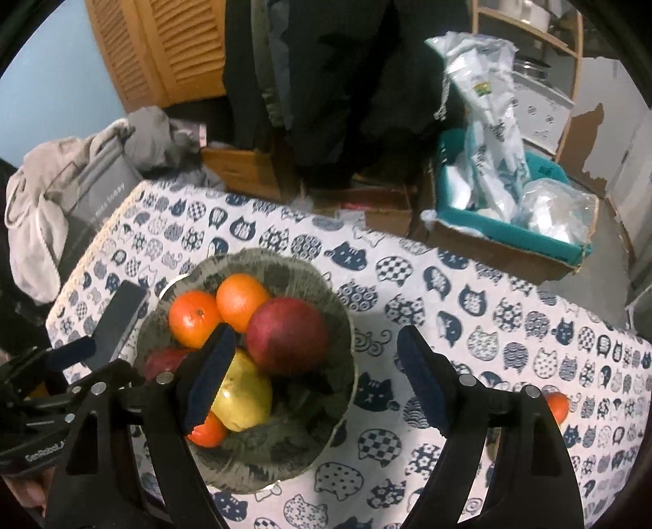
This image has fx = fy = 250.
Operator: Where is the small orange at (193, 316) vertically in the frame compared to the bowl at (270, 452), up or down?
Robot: up
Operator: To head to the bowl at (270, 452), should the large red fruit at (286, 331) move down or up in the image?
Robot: down
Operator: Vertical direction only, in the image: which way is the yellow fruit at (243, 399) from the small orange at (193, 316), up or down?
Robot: down
